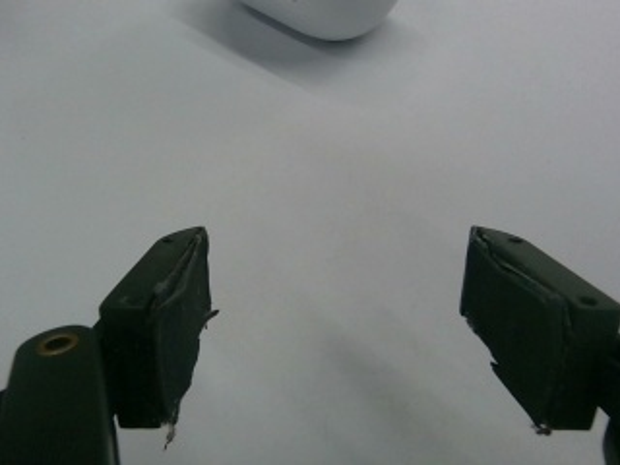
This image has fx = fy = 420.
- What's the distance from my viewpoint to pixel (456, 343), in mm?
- Approximately 156 mm.
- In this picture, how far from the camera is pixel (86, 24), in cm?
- 26.9 cm, roughly.
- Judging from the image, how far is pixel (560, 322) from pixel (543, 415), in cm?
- I'd say 1.8 cm.
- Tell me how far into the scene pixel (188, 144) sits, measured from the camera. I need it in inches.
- Depth: 8.2 in.
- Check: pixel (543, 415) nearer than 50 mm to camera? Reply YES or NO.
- NO
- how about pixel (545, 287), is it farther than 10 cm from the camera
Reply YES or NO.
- NO
